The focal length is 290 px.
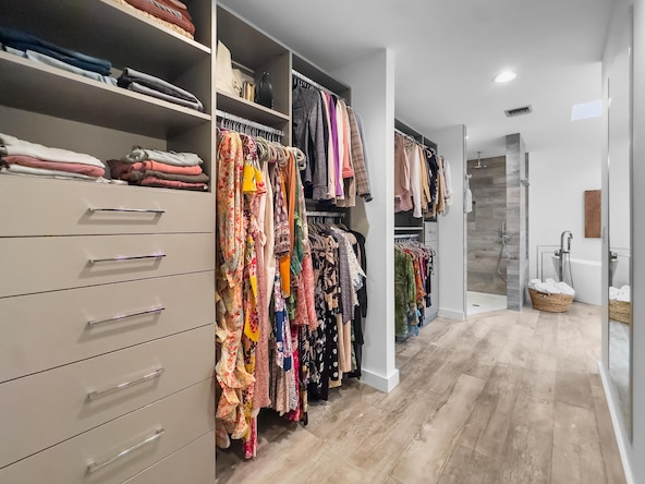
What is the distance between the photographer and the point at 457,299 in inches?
143

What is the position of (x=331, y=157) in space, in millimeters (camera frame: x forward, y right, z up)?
(1807, 61, 520)

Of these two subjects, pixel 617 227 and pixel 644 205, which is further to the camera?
pixel 617 227

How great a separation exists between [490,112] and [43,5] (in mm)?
3559

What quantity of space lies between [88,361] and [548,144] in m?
5.54

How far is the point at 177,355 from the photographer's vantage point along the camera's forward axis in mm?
1140

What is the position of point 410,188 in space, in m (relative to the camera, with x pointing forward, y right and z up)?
(2.70, 0.82, 0.50)

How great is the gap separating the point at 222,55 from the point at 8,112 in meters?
0.90

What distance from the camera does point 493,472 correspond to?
4.35 feet

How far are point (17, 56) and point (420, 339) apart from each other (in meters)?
3.25

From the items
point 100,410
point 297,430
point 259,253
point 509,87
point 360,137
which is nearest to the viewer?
point 100,410

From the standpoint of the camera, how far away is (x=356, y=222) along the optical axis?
7.21 feet

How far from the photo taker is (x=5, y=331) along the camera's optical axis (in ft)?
2.61

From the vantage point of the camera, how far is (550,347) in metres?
2.74

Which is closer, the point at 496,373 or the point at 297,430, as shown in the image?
the point at 297,430

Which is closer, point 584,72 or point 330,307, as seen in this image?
point 330,307

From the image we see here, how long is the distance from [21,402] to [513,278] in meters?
4.75

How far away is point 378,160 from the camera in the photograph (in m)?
2.08

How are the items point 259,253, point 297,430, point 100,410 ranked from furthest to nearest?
point 297,430, point 259,253, point 100,410

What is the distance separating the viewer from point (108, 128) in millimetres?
1378

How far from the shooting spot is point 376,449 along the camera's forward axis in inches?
58.4

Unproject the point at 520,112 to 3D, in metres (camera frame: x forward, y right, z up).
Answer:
(3.09, 2.13, 1.39)

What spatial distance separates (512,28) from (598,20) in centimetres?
47
